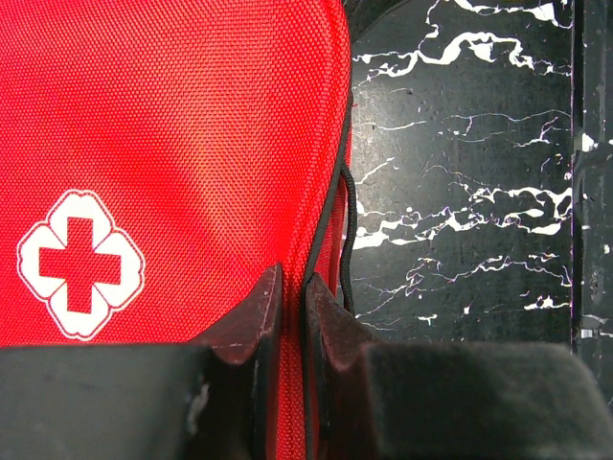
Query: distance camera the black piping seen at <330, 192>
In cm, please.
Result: roughly 13.4 cm
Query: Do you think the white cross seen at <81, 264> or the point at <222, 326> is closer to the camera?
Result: the point at <222, 326>
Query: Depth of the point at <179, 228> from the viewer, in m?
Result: roughly 0.153 m
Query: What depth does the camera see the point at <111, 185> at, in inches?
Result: roughly 6.2 in
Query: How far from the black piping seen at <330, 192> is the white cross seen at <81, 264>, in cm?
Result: roughly 11.4 cm
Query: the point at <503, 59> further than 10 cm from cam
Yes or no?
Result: yes
